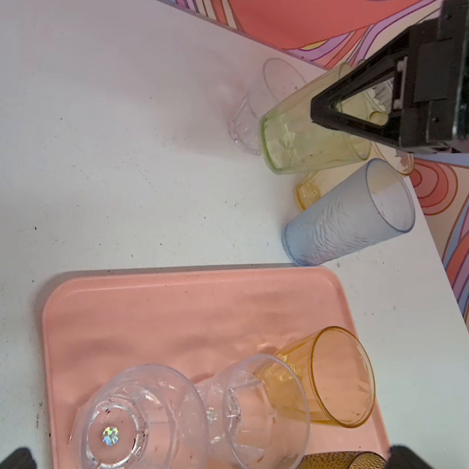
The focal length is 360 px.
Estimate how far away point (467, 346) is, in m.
0.638
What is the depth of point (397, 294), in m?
0.579
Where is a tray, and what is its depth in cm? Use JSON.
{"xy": [191, 321], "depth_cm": 36.5}
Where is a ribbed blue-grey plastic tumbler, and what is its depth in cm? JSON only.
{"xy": [366, 212], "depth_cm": 37.1}
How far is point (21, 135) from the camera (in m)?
0.340
